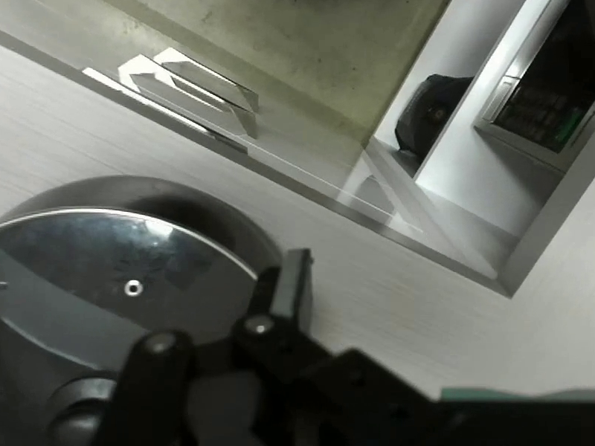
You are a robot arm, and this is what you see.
What is the distance between the lid at (79, 296) and the point at (265, 191), measured point to point? Answer in mm. Leave out the unit.
153
What is the distance between the point at (369, 381) and the point at (465, 43), measured point to point? Answer in mm. Leave out the unit.
1174
What is the distance between the point at (420, 137) and the point at (342, 28), measured point to point? Answer in mm. Leave out the unit.
402
